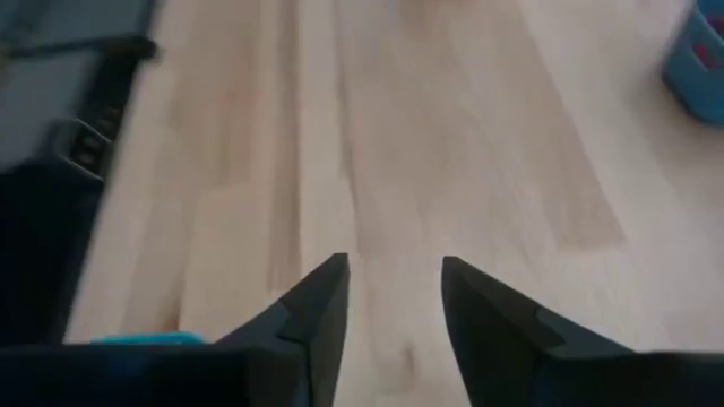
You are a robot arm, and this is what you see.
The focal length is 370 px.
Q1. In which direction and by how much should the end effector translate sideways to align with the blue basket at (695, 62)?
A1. That's 23.9 centimeters to the right.

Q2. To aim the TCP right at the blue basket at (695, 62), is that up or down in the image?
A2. Go up to aim at the blue basket at (695, 62).

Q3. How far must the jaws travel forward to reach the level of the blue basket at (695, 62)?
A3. It's 19.9 centimeters.

